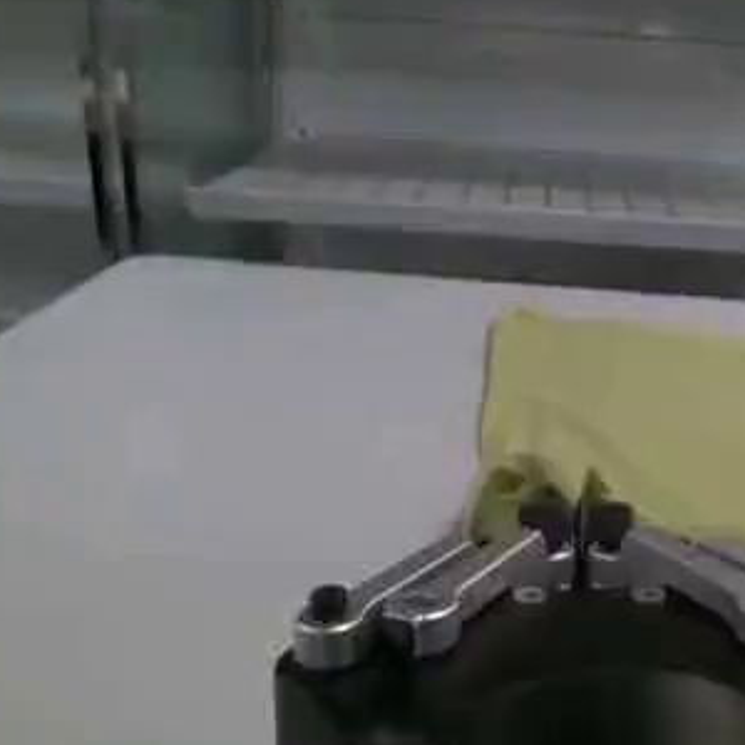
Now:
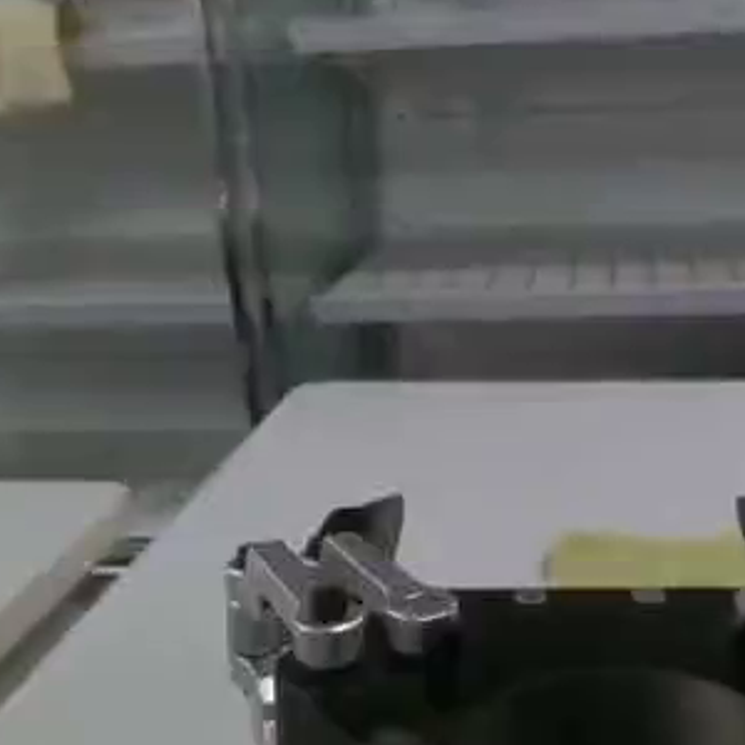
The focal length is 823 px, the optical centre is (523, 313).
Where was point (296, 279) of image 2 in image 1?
[169, 167]
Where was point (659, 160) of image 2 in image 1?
[570, 86]
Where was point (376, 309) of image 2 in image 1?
[254, 206]
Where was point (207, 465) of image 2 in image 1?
hidden
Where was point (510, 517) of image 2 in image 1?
[329, 397]
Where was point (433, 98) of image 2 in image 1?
out of view
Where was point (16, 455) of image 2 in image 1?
out of view
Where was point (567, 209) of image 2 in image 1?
[472, 128]
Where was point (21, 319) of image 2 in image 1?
out of view
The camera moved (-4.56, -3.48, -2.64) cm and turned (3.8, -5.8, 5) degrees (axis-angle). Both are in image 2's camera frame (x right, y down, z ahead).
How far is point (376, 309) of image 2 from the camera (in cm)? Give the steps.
In image 1: (254, 206)
Lens distortion: small
Without the rotation = (254, 206) rotated by (-3.8, 5.8, -5) degrees = (339, 283)
Shift in x = 339 - 376 = -37 px
Pixels from centre = 339 - 523 = -184 px
Depth = (focal length * move right - pixels from centre * move ahead) / shift = (823 * (-4.56) - (-184) * (-2.64)) / (-37) = (-3752.88 - 485.76) / (-37) = -4238.64 / (-37) = 114.6 cm
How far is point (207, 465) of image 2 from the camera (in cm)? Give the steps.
In image 1: hidden, so can't triangulate
Depth ~ 144.8 cm
